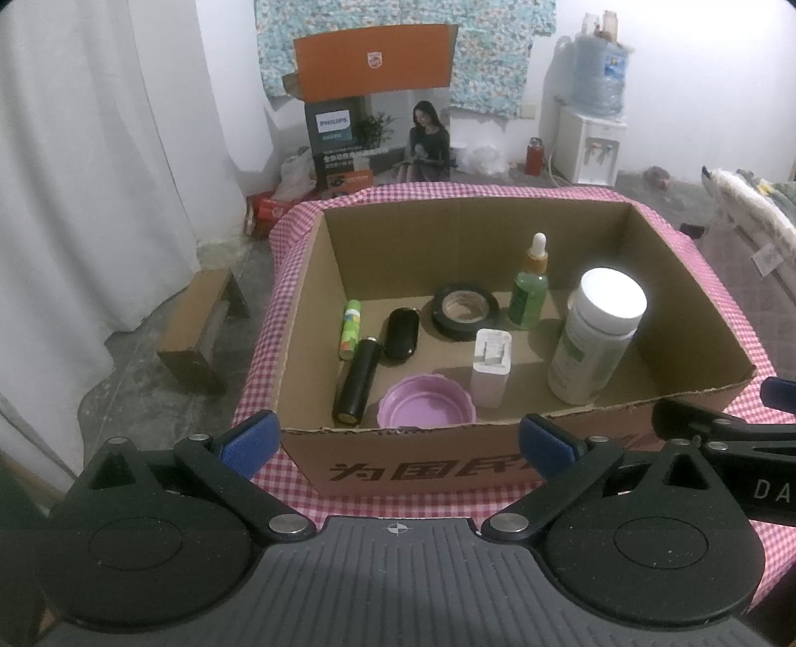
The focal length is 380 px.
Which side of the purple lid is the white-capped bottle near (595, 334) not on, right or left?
Left.
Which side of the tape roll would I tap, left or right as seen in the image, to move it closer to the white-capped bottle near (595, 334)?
Left.
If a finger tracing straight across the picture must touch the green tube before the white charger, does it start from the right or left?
Left.
